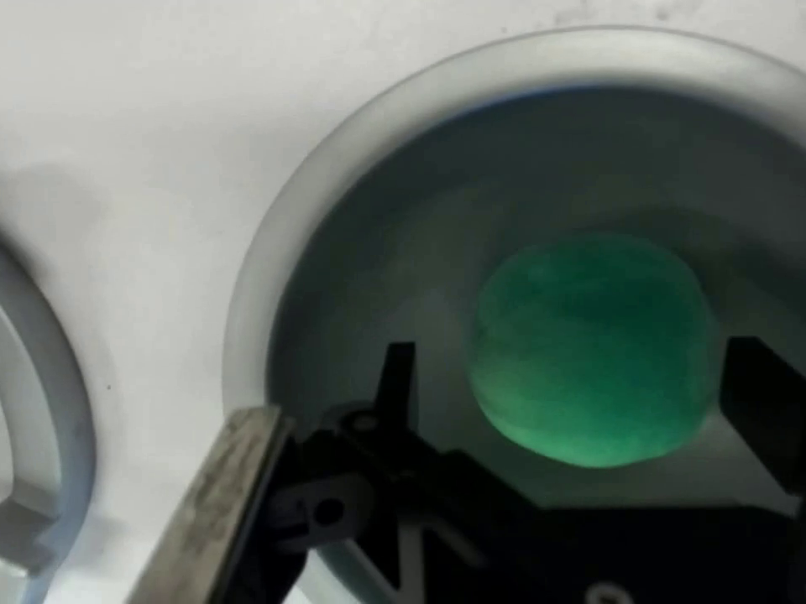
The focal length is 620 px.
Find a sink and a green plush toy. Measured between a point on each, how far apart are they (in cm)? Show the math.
Sink: pixel (615, 54), depth ≈ 12.9 cm
Green plush toy: pixel (594, 348), depth ≈ 13.2 cm
Difference across the image ≈ 6.2 cm
Depth difference = 13.2 − 12.9 = 0.3 cm
Straight-line distance = √(difference across the image² + depth difference²) = √(6.2² + 0.3²) = 6.2 cm
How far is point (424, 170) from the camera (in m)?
0.14
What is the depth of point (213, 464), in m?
0.10
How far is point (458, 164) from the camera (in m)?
0.14
